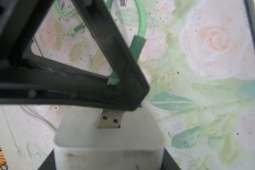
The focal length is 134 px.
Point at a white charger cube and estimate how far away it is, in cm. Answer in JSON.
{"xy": [108, 147], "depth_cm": 6.7}
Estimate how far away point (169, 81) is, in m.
0.180
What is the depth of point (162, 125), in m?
0.197
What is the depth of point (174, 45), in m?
0.168
